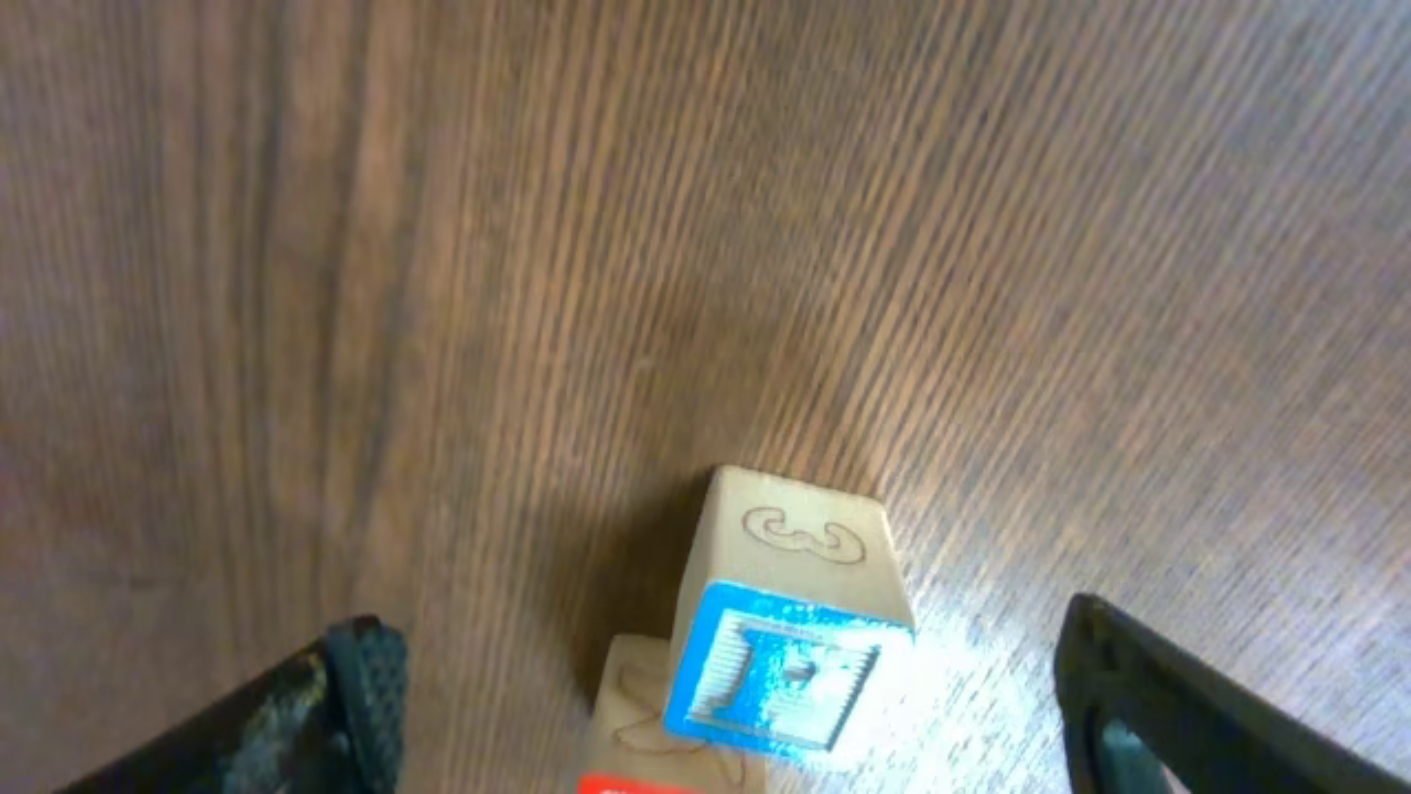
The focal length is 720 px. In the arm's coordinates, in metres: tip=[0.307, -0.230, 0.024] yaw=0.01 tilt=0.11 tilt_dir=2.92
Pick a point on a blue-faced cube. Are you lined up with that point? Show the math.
Blue-faced cube: pixel (788, 642)
Where the gripper would land: (701, 640)
Offset right in the image ≈ 0.012 m
Offset up in the image ≈ 0.000 m
Image right, in the arm's axes = (cos(yaw), sin(yaw)) = (cos(0.01), sin(0.01)) = (1.000, 0.010)
Image up, in the arm's axes = (-sin(yaw), cos(yaw)) = (-0.010, 1.000)
Move = offset right · image right + offset up · image up = 0.012 · (1.000, 0.010) + 0.000 · (-0.010, 1.000) = (0.012, 0.000) m
New position = tip + move = (0.307, -0.230) + (0.012, 0.000) = (0.319, -0.230) m
Distance to move = √(0.012² + 0.000²) = 0.012 m
Lined up (within 0.02 m)? 0.012 < 0.02, so yes
